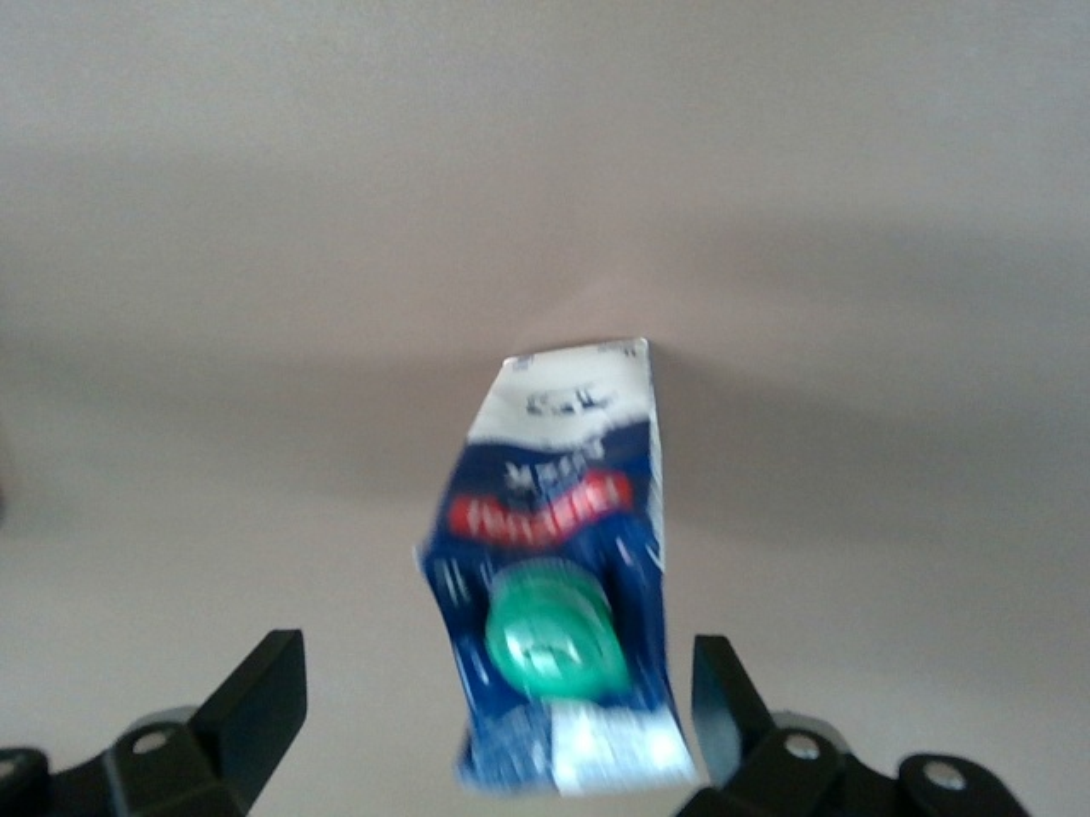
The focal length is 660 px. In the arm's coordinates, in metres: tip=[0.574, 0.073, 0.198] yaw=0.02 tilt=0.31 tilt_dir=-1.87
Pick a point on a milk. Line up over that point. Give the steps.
Milk: pixel (562, 511)
Going straight down, the gripper lands at: (514, 608)
Error right in the image: about 0.010 m
Error up in the image: about 0.007 m
Image right, in the arm's axes = (cos(yaw), sin(yaw)) = (cos(0.02), sin(0.02)) = (1.000, 0.020)
Image up, in the arm's axes = (-sin(yaw), cos(yaw)) = (-0.020, 1.000)
Move = error right * image right + error up * image up = 0.010 * (1.000, 0.020) + 0.007 * (-0.020, 1.000) = (0.010, 0.007) m
Target = tip + move = (0.574, 0.073) + (0.010, 0.007) = (0.584, 0.080) m
Length of the move = sqrt(0.010^2 + 0.007^2) = 0.012 m
Lined up before the move (within 0.02 m)? 0.012 < 0.02, so yes
